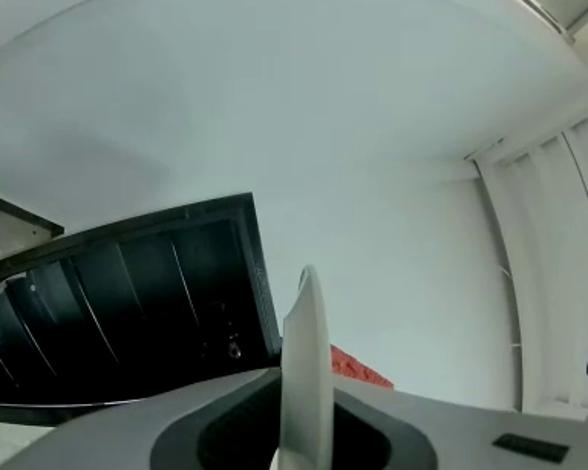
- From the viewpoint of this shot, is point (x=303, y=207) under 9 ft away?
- Yes.
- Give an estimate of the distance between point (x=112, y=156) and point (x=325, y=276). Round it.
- 3 ft.
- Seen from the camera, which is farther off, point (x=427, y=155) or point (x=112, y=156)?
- Point (x=427, y=155).
